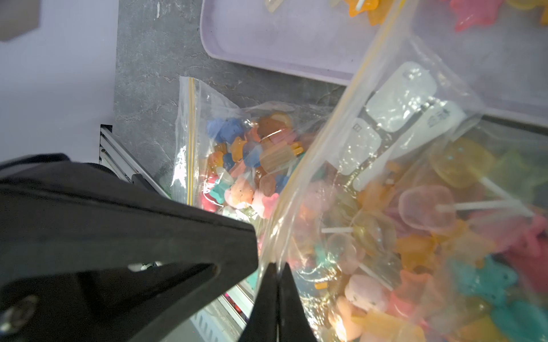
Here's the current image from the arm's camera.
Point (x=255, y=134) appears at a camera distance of 6.4 in.
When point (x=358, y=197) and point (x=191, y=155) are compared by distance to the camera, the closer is point (x=358, y=197).
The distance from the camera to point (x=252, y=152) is 6.3 in.
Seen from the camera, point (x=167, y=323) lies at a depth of 2.7 in.
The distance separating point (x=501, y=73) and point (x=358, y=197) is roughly 3.4 in.
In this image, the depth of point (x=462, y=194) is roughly 3.5 in.
